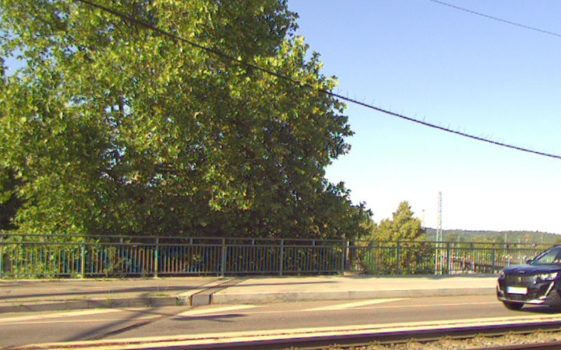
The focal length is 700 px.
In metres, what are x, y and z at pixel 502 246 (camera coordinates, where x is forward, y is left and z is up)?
(29.67, -9.18, -2.88)

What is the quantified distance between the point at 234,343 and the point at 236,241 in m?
14.9

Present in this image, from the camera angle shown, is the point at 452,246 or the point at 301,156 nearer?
the point at 301,156

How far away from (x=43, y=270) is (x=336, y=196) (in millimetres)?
9419

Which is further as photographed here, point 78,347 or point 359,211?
point 359,211

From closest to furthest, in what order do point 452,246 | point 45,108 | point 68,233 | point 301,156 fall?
point 45,108 < point 68,233 < point 301,156 < point 452,246

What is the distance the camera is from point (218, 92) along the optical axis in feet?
70.1

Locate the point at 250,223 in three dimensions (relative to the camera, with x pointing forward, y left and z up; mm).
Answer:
(23269, 1019, -1573)

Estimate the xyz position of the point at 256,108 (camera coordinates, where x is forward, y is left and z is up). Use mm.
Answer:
(20557, 708, 1812)

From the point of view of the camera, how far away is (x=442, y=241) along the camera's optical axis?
91.4 ft

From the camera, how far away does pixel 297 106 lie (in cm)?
2174

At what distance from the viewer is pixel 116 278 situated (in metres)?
18.8

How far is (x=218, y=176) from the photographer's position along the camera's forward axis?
20.4 m

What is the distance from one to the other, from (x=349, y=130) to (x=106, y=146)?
11445 mm

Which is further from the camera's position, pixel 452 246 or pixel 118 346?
pixel 452 246

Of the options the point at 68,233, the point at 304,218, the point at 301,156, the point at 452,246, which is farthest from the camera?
the point at 452,246

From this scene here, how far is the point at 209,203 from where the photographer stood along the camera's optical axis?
20.8 meters

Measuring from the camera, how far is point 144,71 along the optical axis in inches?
763

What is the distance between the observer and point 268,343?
8581 millimetres

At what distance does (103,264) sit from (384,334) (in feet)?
41.0

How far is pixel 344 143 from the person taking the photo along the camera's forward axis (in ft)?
88.2

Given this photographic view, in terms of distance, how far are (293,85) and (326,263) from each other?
733cm

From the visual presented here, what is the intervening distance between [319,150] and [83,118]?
7725 millimetres
